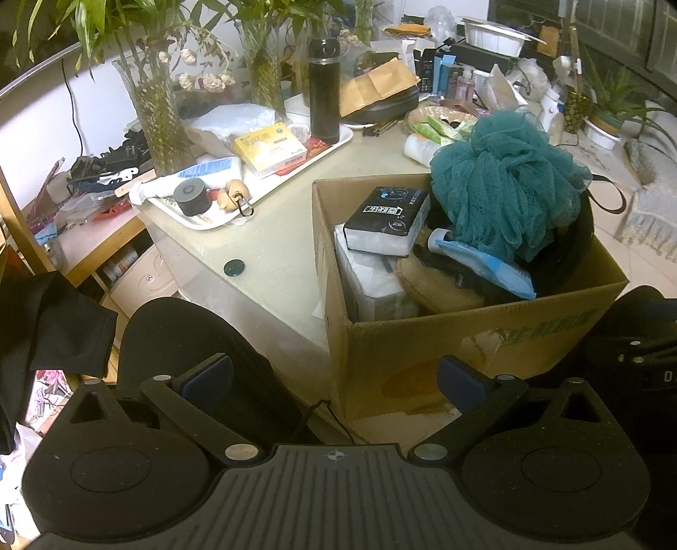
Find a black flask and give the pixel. (x=324, y=91)
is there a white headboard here No
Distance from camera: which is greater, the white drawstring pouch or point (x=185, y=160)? Not found
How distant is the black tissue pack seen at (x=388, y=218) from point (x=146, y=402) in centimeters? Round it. 19 cm
